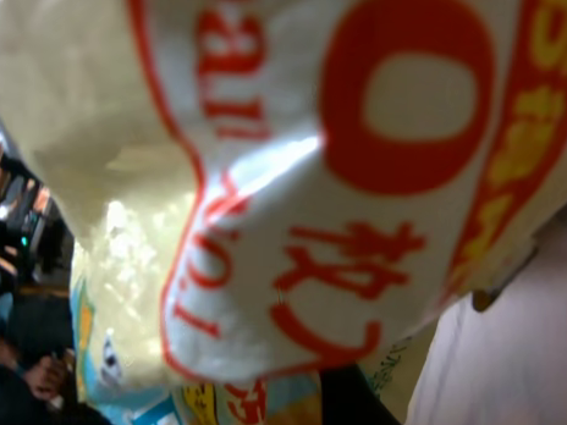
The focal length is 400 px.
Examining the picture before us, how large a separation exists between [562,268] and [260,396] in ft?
0.720

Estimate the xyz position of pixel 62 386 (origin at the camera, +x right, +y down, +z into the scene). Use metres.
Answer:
(-0.634, 0.501, 1.117)

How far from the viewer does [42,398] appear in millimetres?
1089

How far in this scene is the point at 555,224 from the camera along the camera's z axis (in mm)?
227

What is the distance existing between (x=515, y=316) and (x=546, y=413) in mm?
49

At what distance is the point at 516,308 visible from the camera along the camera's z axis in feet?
0.750

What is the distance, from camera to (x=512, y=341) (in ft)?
0.739

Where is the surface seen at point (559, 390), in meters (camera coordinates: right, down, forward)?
(0.140, 0.090, 0.203)

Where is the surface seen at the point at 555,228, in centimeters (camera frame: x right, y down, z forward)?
(15.4, 0.9, 22.6)

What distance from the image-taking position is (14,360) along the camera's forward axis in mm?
1074

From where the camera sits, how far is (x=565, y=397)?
0.201 meters

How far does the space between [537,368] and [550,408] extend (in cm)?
1.9

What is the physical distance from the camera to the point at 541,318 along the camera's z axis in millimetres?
218

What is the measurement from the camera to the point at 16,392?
1058 mm

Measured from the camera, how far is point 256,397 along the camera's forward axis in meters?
0.063
